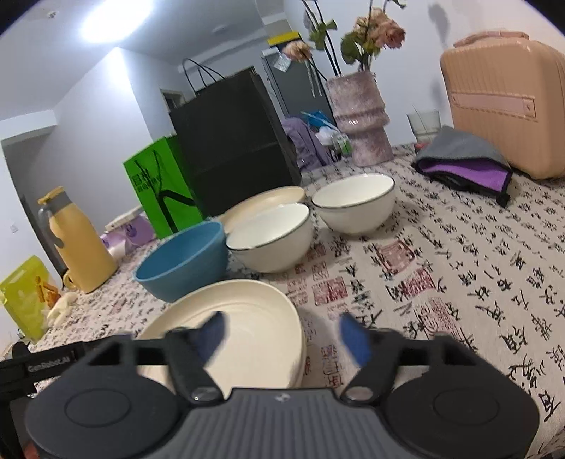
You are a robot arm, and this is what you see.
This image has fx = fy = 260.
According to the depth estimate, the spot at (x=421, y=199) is 37.7 centimetres from the camera.
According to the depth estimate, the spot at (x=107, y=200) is 286.3 centimetres from the camera.
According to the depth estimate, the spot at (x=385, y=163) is 59.9 centimetres from the camera.
